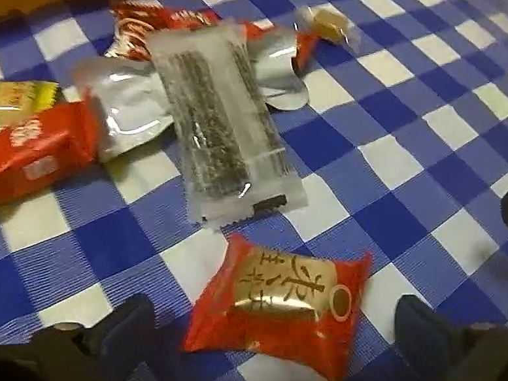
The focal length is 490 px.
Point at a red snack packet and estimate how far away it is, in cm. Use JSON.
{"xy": [270, 302], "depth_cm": 15.7}
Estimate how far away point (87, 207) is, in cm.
19.6
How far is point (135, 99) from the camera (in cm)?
21.3
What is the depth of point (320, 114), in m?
0.254
